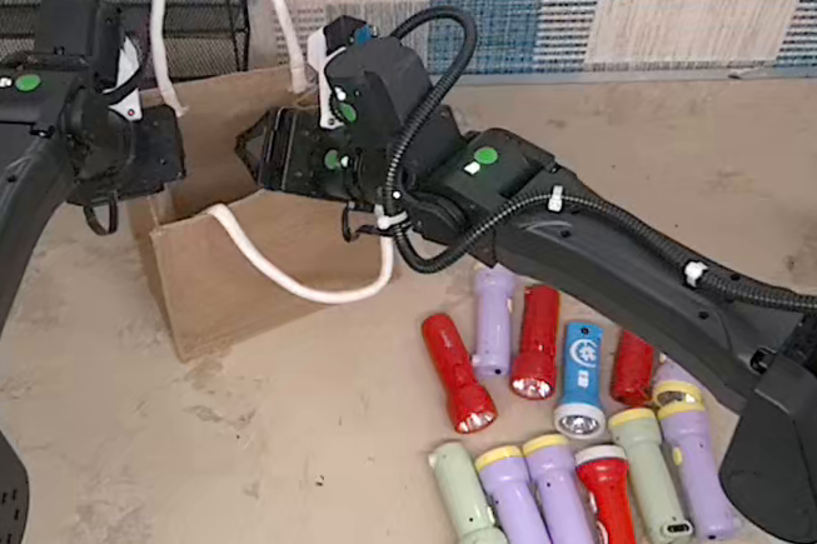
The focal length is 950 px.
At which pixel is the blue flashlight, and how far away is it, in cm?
(581, 417), 90.7 cm
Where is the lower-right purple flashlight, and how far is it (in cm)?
(551, 460), 87.8 cm
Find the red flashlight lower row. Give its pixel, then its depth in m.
(603, 469), 0.872 m
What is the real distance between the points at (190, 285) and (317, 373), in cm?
16.5
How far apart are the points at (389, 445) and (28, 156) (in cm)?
49.5
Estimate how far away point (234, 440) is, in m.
0.934
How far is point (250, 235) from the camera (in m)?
0.811
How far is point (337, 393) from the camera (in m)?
0.963
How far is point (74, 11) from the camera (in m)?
0.673
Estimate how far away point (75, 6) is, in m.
0.673
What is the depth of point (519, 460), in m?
0.879
